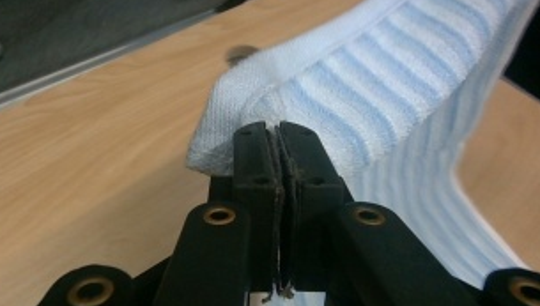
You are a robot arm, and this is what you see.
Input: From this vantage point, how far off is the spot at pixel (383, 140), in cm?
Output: Approximately 17.0 cm
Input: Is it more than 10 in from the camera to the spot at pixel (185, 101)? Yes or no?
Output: Yes
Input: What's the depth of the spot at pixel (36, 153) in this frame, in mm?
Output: Approximately 341 mm
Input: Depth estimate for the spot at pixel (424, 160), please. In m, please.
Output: Approximately 0.380 m
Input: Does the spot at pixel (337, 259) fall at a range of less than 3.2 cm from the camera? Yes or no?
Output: No
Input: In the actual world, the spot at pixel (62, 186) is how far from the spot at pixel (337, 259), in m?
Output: Approximately 0.319 m
